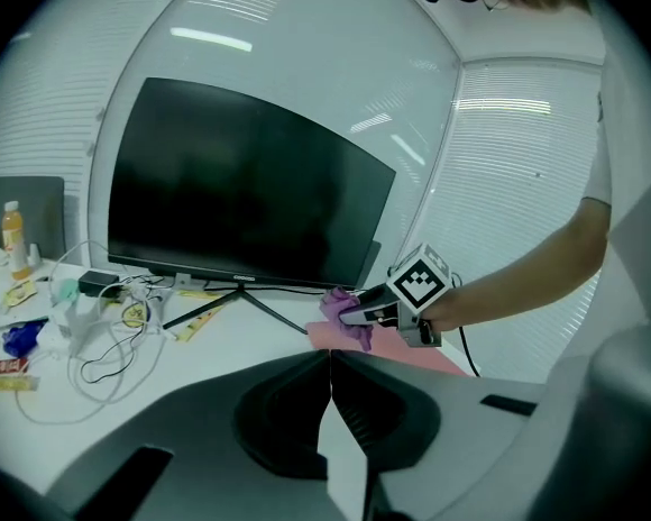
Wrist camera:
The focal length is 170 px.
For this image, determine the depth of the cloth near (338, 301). Approx. 0.309m
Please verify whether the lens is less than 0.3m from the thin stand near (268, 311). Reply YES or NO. NO
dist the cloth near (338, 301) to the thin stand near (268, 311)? Approx. 0.214m
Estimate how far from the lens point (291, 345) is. Approx. 0.356m
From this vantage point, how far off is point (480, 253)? Approx. 0.568m
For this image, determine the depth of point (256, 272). Approx. 0.357m
